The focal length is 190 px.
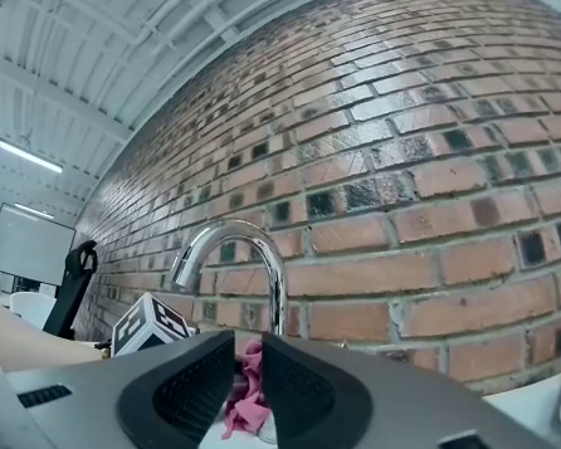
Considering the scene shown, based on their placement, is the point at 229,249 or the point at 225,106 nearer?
the point at 229,249

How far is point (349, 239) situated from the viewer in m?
0.283

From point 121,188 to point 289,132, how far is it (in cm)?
128.1

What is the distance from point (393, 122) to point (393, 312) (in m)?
0.314

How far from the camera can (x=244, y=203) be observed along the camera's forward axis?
40.6cm

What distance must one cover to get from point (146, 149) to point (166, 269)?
38.67 inches

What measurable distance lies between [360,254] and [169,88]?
1864mm

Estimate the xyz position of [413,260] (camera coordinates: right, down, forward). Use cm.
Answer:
(17.9, 4.5, 23.2)

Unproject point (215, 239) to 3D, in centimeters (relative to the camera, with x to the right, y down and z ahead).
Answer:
(-5.6, 1.3, 15.8)

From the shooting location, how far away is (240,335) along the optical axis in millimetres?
299

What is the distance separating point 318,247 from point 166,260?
0.429 metres

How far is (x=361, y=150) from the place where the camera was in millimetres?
323

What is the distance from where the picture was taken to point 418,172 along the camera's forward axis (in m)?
0.266

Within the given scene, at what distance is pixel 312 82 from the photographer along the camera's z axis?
451 mm

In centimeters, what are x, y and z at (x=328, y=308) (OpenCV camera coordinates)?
(7.2, 12.0, 25.9)

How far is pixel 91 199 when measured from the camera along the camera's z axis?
198.3 cm

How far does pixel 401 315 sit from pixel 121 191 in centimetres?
148.3

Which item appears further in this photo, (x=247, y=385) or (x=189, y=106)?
(x=189, y=106)

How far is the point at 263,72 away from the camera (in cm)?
60.0

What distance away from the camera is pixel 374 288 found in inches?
9.56

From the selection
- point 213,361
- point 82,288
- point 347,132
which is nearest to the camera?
point 213,361

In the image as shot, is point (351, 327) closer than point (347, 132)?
Yes

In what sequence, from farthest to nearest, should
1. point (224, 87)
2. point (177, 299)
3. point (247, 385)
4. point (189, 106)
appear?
point (189, 106) > point (224, 87) > point (177, 299) > point (247, 385)
